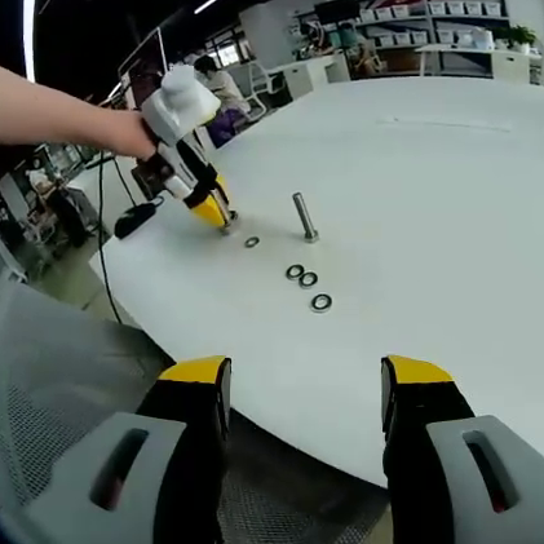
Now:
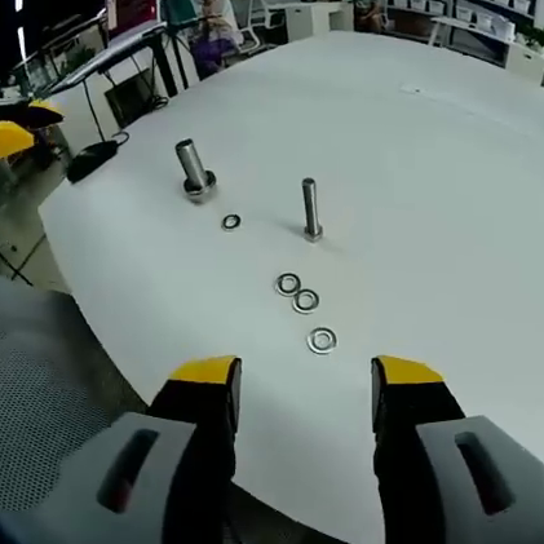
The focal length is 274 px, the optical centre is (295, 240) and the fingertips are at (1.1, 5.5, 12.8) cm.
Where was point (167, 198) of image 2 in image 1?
[199, 235]
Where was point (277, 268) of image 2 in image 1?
[285, 264]
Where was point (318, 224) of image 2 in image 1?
[313, 228]
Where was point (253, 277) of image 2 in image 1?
[268, 279]
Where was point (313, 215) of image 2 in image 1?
[307, 220]
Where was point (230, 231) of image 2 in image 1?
[250, 249]
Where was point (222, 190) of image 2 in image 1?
[243, 221]
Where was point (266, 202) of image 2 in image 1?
[278, 222]
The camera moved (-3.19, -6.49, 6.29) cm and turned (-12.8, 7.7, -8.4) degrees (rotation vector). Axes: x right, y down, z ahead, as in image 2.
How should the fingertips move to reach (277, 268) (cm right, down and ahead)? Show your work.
In image 1: (285, 264)
Lens distortion: small
With the camera's turn undone = (285, 264) rotated by (12.8, -7.7, 8.4) degrees = (249, 198)
Disparity in y = 198 − 268 = -70 px
Pixels from centre = 198 − 240 = -42 px
Depth = (focal length × move down − pixels from centre × move ahead) / disparity = (274 × (-6.49) − (-42) × 6.29) / (-70) = (-1778.26 − (-264.18)) / (-70) = -1514.08 / (-70) = 21.6 cm
Right of the camera = (x − centre x) × depth / focal length = (277 − 295) × 21.6 / 274 = -1.4 cm
Down from the camera = (y − centre y) × depth / focal length = (268 − 240) × 21.6 / 274 = 2.2 cm
Offset = (right, down, depth) − fingertips = (-1.4, 2.2, 21.6) − (1.1, 5.5, 12.8) = (-2.5, -3.3, 8.8) cm
Between the fingers? no
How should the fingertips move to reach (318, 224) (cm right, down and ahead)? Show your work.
In image 1: (313, 228)
Lens distortion: small
With the camera's turn undone = (313, 228) rotated by (12.8, -7.7, 8.4) degrees = (282, 165)
Disparity in y = 165 − 224 = -59 px
Pixels from centre = 165 − 240 = -75 px
Depth = (focal length × move down − pixels from centre × move ahead) / disparity = (274 × (-6.49) − (-75) × 6.29) / (-59) = (-1778.26 − (-471.75)) / (-59) = -1306.51 / (-59) = 22.1 cm
Right of the camera = (x − centre x) × depth / focal length = (318 − 295) × 22.1 / 274 = 1.9 cm
Down from the camera = (y − centre y) × depth / focal length = (224 − 240) × 22.1 / 274 = -1.3 cm
Offset = (right, down, depth) − fingertips = (1.9, -1.3, 22.1) − (1.1, 5.5, 12.8) = (0.8, -6.8, 9.3) cm
Between the fingers? no
